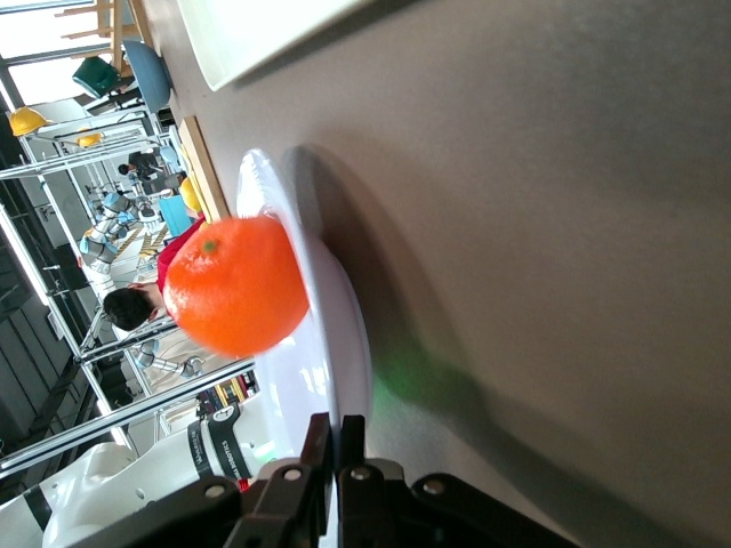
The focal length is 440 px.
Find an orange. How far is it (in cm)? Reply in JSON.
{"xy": [234, 293], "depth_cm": 17.2}
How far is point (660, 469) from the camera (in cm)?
8.6
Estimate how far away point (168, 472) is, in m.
0.681
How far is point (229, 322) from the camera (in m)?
0.175
